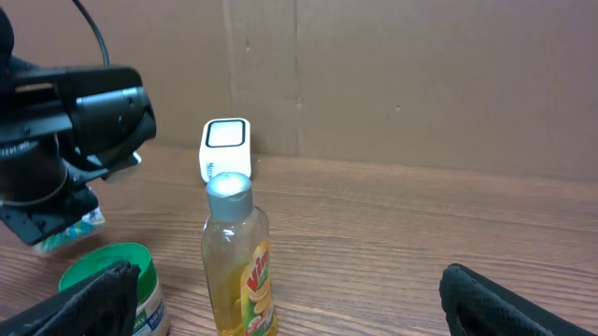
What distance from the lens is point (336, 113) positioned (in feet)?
1.964

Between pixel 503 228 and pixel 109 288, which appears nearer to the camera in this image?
pixel 109 288

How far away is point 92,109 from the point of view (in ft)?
0.754

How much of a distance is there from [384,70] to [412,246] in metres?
0.315

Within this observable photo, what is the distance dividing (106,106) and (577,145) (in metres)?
0.678

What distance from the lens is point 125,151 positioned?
0.859 feet

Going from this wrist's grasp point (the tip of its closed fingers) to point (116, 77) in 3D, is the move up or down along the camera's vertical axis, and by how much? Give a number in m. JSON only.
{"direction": "up", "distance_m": 0.106}

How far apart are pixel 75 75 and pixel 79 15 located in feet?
2.006

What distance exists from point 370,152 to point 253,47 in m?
0.311

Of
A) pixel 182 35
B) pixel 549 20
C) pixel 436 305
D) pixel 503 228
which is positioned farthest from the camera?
pixel 182 35

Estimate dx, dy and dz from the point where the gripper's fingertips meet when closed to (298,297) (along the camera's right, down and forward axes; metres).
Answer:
(0.003, 0.103, 0.224)

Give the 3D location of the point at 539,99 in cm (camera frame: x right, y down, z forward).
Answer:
(39.9, -11.0, 49.2)

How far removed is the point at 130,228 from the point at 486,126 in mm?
606

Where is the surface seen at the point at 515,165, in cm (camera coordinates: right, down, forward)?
(39.9, -0.2, 54.6)

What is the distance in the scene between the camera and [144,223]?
1.468ft

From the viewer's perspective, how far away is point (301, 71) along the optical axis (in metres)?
0.583

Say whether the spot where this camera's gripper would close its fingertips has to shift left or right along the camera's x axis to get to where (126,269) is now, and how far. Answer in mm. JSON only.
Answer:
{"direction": "left", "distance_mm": 50}

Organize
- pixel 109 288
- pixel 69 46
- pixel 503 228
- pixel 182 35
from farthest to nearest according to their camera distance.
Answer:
pixel 69 46 → pixel 182 35 → pixel 503 228 → pixel 109 288

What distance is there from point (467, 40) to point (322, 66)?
242 millimetres

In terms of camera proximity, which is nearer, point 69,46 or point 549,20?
point 549,20

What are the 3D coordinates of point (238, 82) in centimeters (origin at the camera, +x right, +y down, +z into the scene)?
(-12.0, -17.5, 63.0)

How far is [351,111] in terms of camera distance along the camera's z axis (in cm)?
58.8

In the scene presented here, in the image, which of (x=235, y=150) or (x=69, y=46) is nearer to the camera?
(x=235, y=150)

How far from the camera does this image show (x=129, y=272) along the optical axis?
9.0cm

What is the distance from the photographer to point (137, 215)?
1.529 feet

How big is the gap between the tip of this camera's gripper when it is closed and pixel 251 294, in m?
0.152

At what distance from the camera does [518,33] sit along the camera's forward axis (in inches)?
18.21
